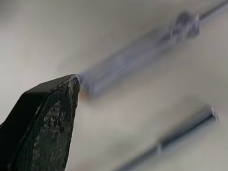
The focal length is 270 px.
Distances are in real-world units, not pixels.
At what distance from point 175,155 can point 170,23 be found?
67 mm

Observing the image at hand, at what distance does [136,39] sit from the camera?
135 mm

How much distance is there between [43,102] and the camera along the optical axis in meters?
0.074

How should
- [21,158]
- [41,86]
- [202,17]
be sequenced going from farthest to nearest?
[202,17] → [41,86] → [21,158]

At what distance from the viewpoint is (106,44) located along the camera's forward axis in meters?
0.139

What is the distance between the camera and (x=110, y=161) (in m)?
0.149

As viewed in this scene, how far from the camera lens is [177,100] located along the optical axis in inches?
5.31

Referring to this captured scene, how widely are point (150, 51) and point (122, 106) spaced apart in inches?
1.25

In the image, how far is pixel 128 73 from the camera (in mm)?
139

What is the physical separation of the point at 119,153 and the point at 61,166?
0.211 feet

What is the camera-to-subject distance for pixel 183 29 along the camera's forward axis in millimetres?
129

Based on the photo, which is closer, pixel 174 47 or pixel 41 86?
pixel 41 86

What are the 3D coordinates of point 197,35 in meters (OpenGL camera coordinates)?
(0.041, 0.024, -0.128)

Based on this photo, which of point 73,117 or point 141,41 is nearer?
point 73,117

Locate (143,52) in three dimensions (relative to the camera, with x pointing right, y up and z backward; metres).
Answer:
(0.015, 0.016, -0.135)

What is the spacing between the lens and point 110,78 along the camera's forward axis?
0.142 meters

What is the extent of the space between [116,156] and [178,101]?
0.143 ft

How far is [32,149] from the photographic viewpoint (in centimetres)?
6.7

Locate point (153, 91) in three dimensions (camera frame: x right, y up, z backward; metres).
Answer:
(0.020, -0.003, -0.138)

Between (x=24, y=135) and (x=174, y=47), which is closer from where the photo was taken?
(x=24, y=135)

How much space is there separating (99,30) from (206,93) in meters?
0.062

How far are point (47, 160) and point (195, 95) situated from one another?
0.267 ft

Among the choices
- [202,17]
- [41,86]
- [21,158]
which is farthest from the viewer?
[202,17]
